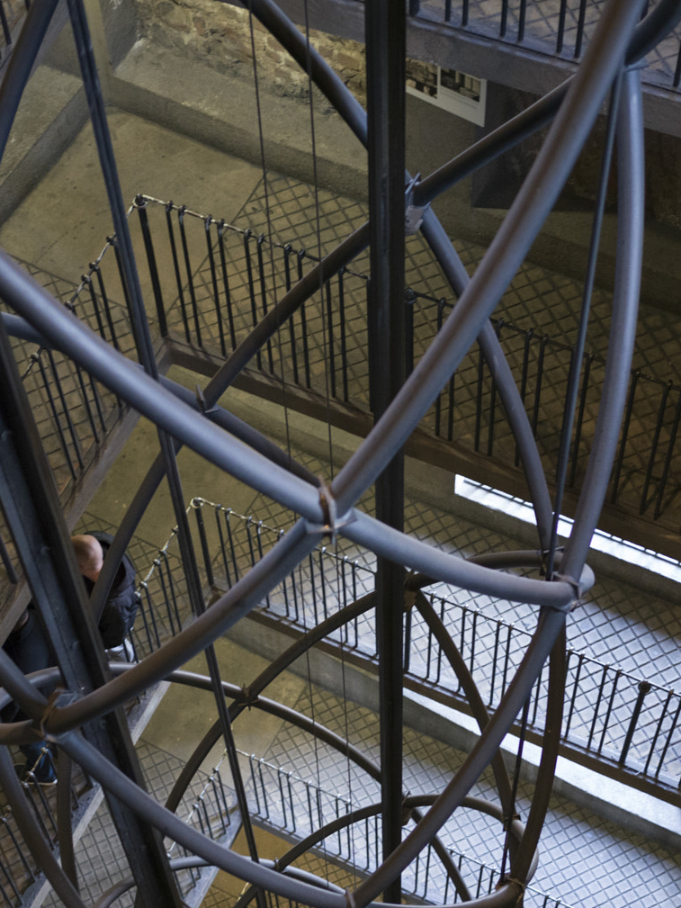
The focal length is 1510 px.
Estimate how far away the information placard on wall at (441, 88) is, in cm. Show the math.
Edge pixels: (406, 67), (485, 105)
Actual span: about 36.8 cm
Span in pixels = sqrt((485 - 406)^2 + (105 - 67)^2) = 88 px
Depth = focal length * actual span / span in pixels = 1510 * 36.8 / 88 = 631.5 cm
